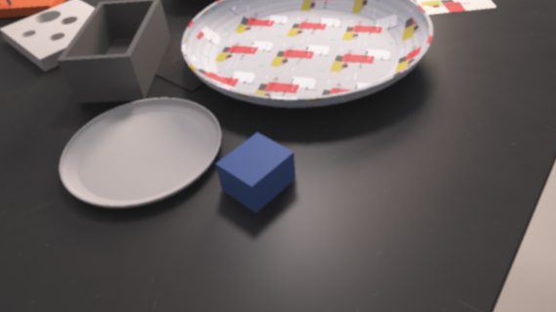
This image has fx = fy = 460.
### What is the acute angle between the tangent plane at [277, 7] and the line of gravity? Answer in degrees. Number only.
60

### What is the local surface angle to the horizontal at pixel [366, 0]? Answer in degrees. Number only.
39

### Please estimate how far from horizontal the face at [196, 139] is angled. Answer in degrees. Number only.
0

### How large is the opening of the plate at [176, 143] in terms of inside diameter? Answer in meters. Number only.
0.141

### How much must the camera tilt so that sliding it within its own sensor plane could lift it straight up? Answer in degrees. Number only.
43

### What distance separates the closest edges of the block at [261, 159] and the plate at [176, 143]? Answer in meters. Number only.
0.019

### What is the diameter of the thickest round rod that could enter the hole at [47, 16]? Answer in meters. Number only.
0.035

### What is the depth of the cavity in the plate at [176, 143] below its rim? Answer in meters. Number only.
0.008

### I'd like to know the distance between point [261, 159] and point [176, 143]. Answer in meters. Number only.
0.104

